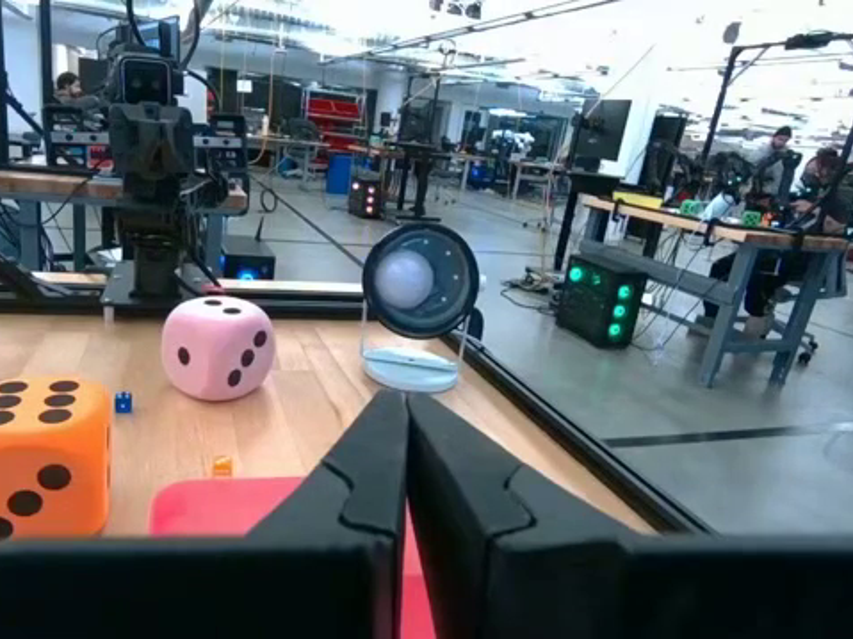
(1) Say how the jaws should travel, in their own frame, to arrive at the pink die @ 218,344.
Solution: left 13.3 cm; down 14.7 cm; forward 37.7 cm
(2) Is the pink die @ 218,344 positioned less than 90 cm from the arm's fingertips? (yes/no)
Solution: yes
